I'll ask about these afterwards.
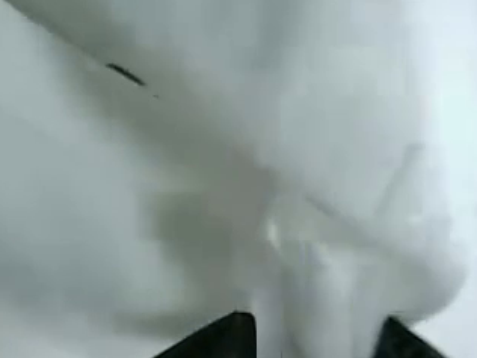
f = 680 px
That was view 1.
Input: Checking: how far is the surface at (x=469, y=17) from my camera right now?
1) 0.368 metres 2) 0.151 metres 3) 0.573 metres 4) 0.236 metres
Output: 2
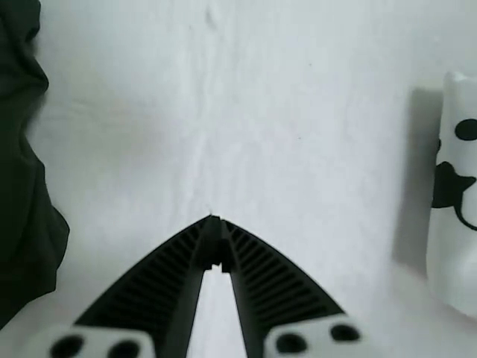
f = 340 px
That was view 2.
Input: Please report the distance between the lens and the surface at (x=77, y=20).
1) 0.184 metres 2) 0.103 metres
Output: 1
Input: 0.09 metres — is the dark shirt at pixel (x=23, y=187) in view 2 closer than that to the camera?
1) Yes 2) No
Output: 2
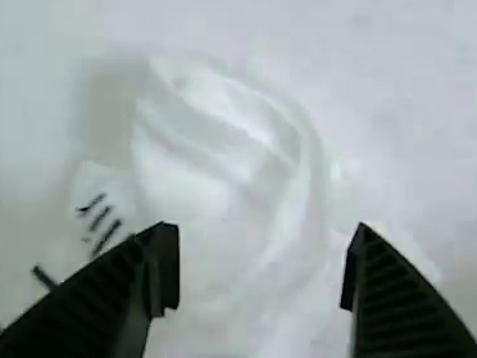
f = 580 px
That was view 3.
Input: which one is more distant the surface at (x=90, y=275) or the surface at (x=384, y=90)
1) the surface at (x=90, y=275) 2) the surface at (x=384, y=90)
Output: 2
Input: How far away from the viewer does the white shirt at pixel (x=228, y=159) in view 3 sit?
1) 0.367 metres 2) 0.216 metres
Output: 2
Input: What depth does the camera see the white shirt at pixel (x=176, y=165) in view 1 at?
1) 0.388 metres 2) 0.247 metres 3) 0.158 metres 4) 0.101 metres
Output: 3
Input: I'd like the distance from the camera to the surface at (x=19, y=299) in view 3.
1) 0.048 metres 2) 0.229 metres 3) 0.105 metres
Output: 2
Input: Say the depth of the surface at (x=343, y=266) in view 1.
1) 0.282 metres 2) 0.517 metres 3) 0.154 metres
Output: 3
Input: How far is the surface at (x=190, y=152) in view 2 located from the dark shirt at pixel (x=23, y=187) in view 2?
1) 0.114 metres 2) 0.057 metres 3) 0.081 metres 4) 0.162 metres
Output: 3
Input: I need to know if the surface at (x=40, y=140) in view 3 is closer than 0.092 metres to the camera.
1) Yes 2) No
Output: 2
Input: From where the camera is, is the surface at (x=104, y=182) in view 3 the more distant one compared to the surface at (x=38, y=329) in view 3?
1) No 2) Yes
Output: 2
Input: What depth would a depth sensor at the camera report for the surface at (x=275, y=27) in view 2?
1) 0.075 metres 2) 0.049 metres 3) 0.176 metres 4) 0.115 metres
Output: 3
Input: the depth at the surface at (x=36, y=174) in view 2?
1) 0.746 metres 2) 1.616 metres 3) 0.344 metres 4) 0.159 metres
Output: 4
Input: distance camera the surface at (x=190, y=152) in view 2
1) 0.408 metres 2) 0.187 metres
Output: 2
